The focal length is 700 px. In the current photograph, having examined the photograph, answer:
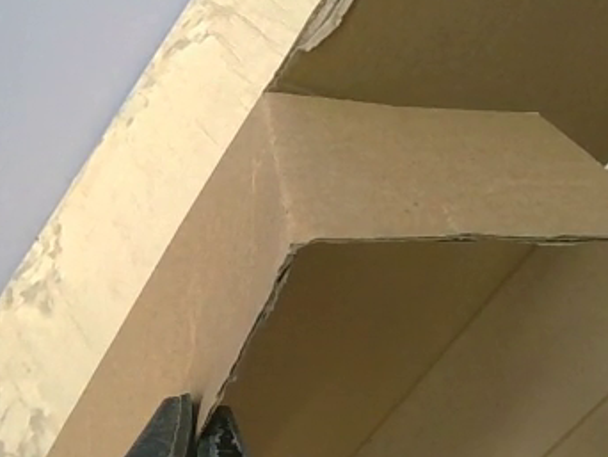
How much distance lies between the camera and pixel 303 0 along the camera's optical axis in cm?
52.2

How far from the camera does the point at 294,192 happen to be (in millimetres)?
111

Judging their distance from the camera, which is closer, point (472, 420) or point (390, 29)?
point (390, 29)

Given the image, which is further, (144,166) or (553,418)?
(144,166)

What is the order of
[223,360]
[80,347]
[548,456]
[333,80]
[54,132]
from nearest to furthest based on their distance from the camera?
[223,360] → [333,80] → [548,456] → [80,347] → [54,132]

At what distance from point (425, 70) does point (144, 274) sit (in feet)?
1.141

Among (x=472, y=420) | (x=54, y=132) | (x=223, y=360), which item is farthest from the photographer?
(x=54, y=132)

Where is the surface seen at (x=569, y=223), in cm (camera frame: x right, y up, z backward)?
(4.0, 0.1, -11.1)

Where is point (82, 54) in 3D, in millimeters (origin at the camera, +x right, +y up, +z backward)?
(-164, 129, -514)

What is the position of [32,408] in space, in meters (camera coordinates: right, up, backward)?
(-0.193, -0.127, -0.469)

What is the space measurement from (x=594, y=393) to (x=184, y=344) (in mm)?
198

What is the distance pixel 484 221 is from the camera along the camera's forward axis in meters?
0.108

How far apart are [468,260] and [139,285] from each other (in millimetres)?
273

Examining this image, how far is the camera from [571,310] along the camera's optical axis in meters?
0.290

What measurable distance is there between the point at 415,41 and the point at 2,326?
1.480 ft

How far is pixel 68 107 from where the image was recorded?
52.1 centimetres

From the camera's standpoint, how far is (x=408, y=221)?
10.6 cm

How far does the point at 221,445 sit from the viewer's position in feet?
0.362

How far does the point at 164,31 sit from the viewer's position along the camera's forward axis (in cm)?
56.5

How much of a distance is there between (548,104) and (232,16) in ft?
1.220

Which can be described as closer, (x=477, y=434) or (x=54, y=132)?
(x=477, y=434)

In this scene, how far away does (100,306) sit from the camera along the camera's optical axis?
48.2 cm
